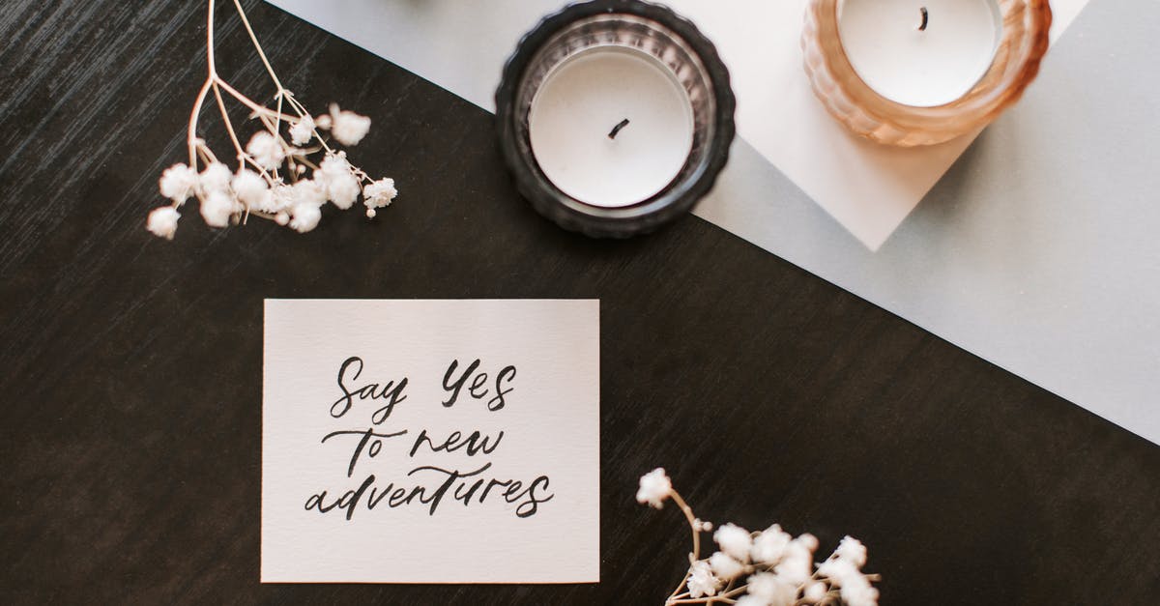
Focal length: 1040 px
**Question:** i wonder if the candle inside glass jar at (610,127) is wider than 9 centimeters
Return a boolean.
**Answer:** false

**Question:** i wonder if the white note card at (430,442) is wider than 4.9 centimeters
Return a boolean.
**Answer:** true

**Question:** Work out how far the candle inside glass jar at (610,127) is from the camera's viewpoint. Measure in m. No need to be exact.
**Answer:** 0.24

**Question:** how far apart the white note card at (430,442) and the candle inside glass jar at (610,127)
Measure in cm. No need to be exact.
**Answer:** 9

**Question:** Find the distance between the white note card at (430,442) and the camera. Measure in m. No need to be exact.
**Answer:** 0.26

